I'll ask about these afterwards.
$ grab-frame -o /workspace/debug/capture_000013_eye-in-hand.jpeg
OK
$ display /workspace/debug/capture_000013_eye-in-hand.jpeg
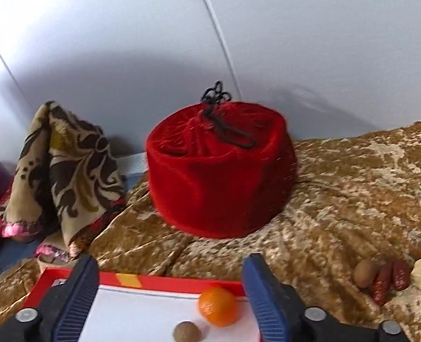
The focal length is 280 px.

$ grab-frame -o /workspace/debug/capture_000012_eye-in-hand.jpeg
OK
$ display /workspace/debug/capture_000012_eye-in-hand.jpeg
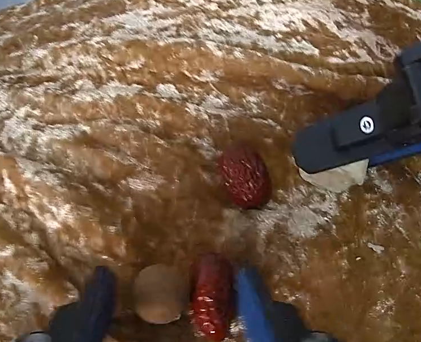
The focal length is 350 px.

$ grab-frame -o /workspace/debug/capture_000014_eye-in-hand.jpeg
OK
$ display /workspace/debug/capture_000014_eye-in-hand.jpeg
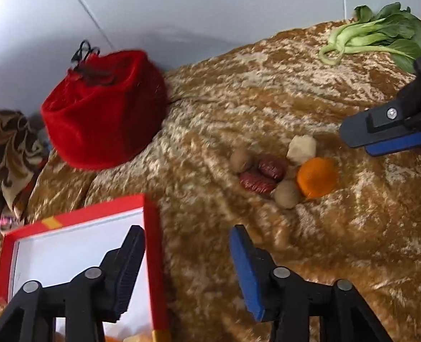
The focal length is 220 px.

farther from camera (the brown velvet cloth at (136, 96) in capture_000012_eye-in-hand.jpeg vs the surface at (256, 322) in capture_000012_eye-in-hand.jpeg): The brown velvet cloth at (136, 96) in capture_000012_eye-in-hand.jpeg
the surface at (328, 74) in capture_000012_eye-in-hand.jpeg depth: 156 mm
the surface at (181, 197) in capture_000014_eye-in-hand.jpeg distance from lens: 200 mm
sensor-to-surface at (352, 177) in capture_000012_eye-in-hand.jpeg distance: 142 mm
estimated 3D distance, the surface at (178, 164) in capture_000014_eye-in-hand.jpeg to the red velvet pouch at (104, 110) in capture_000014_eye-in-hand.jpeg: 94 mm
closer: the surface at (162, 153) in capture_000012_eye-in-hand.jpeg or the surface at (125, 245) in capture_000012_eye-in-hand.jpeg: The surface at (125, 245) in capture_000012_eye-in-hand.jpeg
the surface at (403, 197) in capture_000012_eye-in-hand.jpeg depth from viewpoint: 144 mm
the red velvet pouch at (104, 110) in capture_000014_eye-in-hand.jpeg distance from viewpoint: 199 mm
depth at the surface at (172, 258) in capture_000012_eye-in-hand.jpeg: 130 mm
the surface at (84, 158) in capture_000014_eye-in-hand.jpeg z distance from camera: 223 mm
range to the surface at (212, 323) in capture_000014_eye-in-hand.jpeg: 134 mm
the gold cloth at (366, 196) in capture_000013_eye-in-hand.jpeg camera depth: 259 mm
